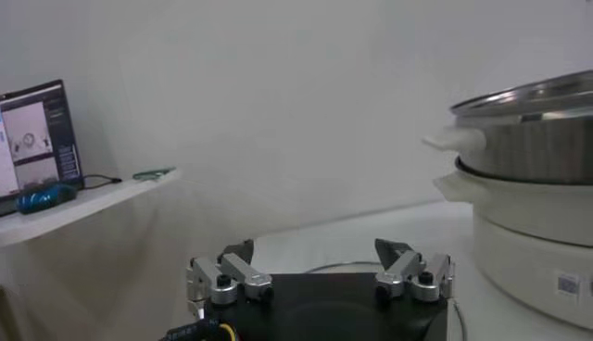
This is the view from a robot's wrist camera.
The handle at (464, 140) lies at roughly 12.4in from the camera.
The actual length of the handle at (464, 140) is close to 2.8in.
